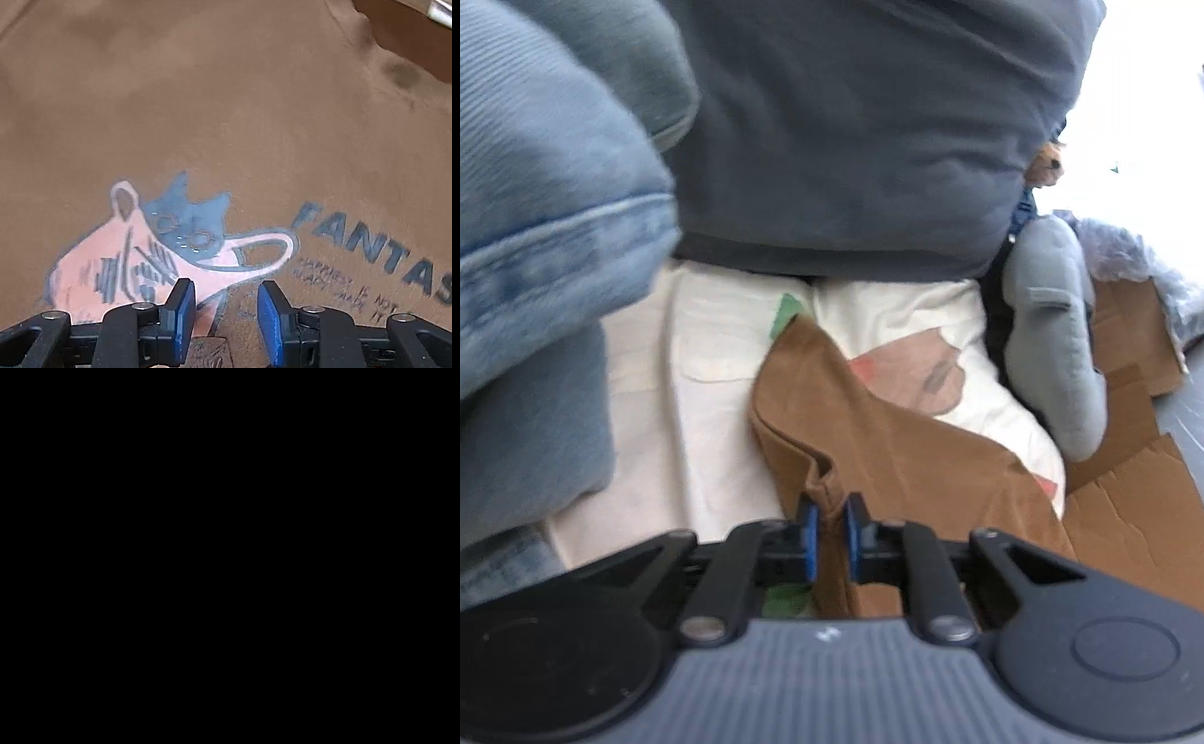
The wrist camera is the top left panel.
If I'm looking through this camera, how far away is the spot at pixel (153, 32)?
[A] 0.244 meters
[B] 0.118 meters
[A]
What's the distance from my viewpoint to the collar @ (449, 60)?
[A] 0.107 meters
[B] 0.227 meters
[B]
Does the label @ (446, 12) or the spot at pixel (21, 224) sit farther from the camera?
[A] the label @ (446, 12)
[B] the spot at pixel (21, 224)
[A]
Guess how far the shirt @ (183, 65) is from the lens.
[A] 0.233 meters
[B] 1.065 meters
[C] 0.109 meters
[D] 0.498 meters
[A]
how far away is the shirt @ (183, 65) from the collar @ (449, 60)
[A] 0.634 meters
[B] 0.166 meters
[C] 0.324 meters
[D] 0.085 meters
[B]
Estimate depth: the spot at pixel (80, 320).
[A] 0.172 meters
[B] 0.091 meters
[A]
